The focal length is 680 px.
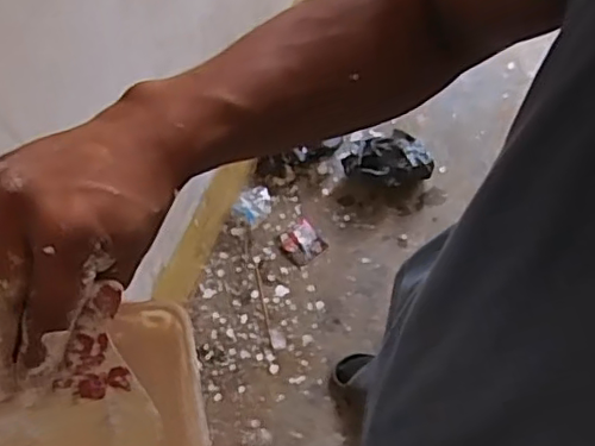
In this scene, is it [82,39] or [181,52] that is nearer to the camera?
[82,39]

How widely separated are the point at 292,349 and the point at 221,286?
8.05 inches

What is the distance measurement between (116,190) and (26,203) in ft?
0.127

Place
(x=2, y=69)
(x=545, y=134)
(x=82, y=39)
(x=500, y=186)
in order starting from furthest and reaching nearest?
(x=82, y=39)
(x=2, y=69)
(x=500, y=186)
(x=545, y=134)

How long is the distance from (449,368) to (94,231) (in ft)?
0.744

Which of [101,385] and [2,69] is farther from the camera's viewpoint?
[2,69]

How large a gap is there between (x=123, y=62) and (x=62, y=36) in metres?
0.162

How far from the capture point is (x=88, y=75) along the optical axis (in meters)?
0.752

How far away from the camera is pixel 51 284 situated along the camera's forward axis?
283 millimetres

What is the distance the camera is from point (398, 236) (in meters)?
1.537

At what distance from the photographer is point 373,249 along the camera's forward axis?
1518 mm

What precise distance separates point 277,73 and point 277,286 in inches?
43.67

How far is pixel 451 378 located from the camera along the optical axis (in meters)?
0.399

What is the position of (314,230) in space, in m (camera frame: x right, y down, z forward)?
(0.038, 0.018, 1.510)

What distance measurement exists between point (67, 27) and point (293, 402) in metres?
0.895

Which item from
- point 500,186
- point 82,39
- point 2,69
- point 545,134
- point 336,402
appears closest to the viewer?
point 545,134

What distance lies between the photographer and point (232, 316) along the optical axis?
142.6 cm

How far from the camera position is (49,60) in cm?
66.3

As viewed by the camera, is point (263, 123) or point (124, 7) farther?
point (124, 7)

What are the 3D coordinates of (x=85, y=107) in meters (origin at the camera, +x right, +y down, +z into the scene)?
(-0.238, -0.128, 0.765)

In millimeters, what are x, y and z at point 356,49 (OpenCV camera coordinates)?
(33, -97, 390)

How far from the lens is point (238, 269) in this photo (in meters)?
1.467

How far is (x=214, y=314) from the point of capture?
1425mm
